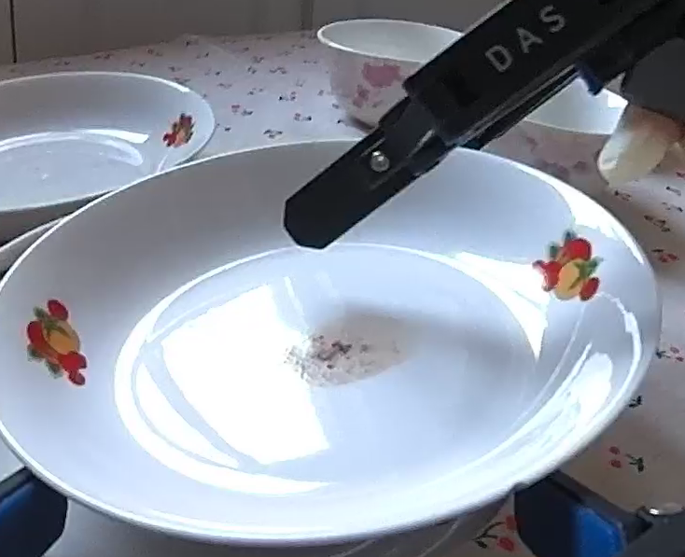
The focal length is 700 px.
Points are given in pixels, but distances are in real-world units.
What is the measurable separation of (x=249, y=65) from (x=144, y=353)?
0.394m

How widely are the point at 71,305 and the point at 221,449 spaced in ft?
0.208

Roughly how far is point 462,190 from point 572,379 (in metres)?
0.080

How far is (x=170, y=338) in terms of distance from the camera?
19.0 centimetres

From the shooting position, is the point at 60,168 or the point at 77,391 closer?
the point at 77,391

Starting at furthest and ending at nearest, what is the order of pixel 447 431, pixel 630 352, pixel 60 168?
pixel 60 168 → pixel 447 431 → pixel 630 352

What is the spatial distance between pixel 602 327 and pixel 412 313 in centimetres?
5.7

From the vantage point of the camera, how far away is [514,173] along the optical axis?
0.204 meters

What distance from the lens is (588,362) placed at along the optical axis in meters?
0.151

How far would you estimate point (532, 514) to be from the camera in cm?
12.3

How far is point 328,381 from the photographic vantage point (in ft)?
0.585

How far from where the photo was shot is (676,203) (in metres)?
0.388

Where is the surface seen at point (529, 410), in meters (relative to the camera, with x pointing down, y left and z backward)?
(0.030, -0.043, -0.155)

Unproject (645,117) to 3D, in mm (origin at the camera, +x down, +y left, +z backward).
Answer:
(-49, -93, -195)

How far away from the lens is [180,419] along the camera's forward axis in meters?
0.166

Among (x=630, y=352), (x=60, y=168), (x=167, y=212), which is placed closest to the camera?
(x=630, y=352)

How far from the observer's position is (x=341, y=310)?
0.197 m

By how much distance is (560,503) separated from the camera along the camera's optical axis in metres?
0.115

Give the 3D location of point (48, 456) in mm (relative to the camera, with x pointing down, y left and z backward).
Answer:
(35, 58, -126)

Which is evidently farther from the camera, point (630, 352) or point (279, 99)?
point (279, 99)

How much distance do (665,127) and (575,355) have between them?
8.5 cm

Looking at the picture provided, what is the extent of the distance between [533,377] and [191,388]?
8.6cm

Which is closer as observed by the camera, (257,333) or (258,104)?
(257,333)
